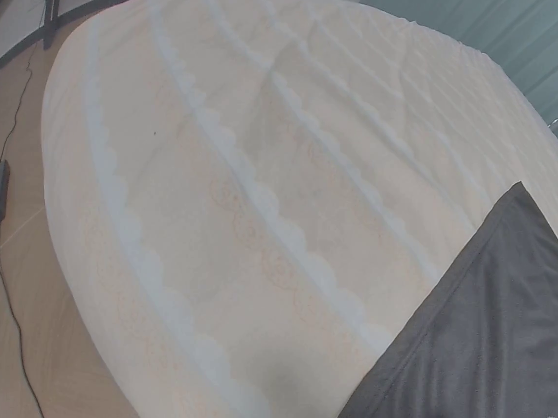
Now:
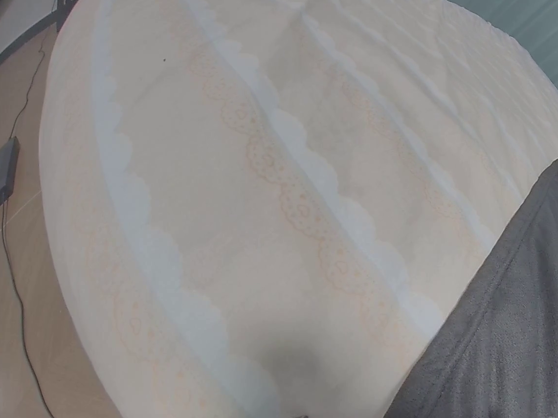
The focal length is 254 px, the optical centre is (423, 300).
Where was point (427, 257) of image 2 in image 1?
[379, 296]
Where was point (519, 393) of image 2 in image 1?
[460, 400]
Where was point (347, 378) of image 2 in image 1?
[317, 392]
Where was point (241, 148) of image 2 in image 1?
[229, 221]
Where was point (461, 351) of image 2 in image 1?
[407, 368]
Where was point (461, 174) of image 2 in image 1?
[412, 217]
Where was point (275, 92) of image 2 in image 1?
[252, 164]
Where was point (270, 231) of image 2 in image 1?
[257, 288]
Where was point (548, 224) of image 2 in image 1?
[498, 250]
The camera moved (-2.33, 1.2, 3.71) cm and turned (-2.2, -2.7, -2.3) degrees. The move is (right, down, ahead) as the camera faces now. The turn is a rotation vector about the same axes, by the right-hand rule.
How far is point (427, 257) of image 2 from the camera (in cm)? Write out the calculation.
In image 1: (379, 296)
Lens distortion: small
Without the rotation = (379, 296) rotated by (2.2, 2.7, 2.3) degrees = (392, 285)
Shift in x = 392 - 427 = -35 px
Pixels from centre = 392 - 423 = -31 px
Depth = (focal length * move right - pixels from centre * move ahead) / shift = (254 * (-2.33) - (-31) * 3.71) / (-35) = (-591.82 - (-115.01)) / (-35) = -476.81 / (-35) = 13.6 cm
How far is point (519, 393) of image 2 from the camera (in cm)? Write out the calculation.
In image 1: (460, 400)
Lens distortion: too large to triangulate
Depth ≈ 13.6 cm
